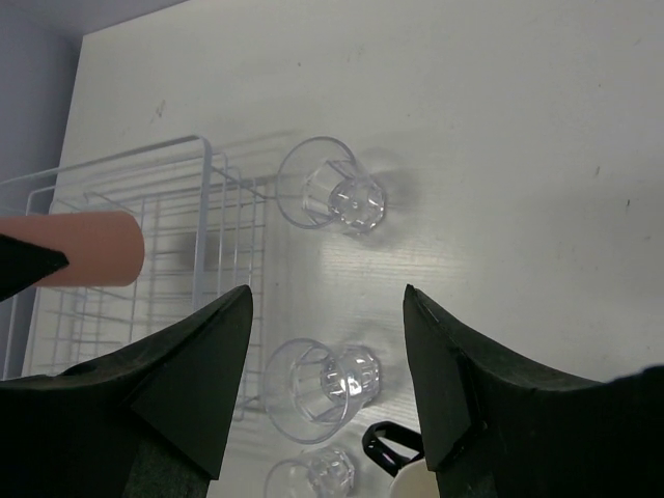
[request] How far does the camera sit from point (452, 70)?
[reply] 41.1 centimetres
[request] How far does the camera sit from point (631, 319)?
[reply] 31.4 centimetres
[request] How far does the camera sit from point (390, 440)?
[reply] 31.7 centimetres
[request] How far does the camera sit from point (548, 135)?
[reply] 36.2 centimetres
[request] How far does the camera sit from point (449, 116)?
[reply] 40.5 centimetres
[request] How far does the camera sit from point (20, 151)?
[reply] 69.7 centimetres
